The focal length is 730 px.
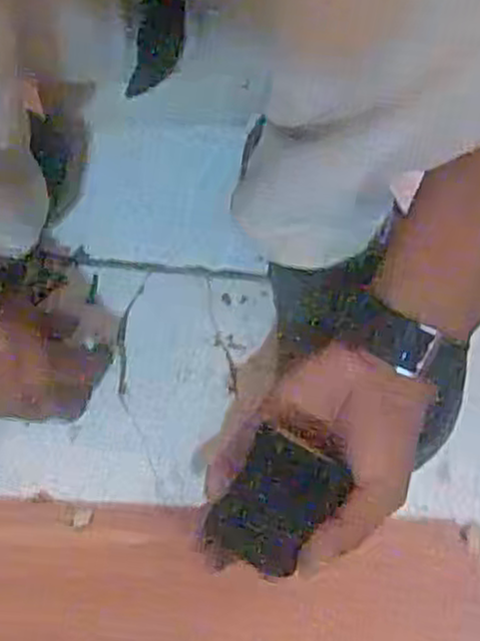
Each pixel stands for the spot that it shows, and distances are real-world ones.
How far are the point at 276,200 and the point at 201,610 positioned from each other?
9.60 inches

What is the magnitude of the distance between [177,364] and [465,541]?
216 mm

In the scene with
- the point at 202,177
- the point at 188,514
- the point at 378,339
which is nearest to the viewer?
the point at 378,339

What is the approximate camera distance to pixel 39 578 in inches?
17.23

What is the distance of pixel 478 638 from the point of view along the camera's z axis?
439mm

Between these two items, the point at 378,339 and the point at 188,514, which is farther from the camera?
the point at 188,514

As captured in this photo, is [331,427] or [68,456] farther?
[68,456]

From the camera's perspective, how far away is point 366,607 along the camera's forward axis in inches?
17.18

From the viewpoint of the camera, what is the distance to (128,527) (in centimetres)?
45.2

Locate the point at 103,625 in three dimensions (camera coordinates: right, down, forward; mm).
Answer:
(-83, 186, 427)

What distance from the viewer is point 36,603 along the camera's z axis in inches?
16.98

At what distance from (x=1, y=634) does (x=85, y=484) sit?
10.3 cm

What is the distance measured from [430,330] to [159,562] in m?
0.22

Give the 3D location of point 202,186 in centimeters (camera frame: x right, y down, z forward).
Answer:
(-2.9, -9.6, 54.1)

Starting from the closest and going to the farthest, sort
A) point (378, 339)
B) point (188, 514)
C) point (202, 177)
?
point (378, 339) < point (188, 514) < point (202, 177)

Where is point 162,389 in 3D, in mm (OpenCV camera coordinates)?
(-53, 48, 489)

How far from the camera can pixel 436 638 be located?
1.427 ft

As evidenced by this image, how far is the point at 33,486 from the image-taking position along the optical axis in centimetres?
45.8

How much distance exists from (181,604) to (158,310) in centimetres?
19.7

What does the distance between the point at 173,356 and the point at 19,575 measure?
0.17 meters

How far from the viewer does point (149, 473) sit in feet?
1.53

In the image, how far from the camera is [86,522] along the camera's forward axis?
451mm
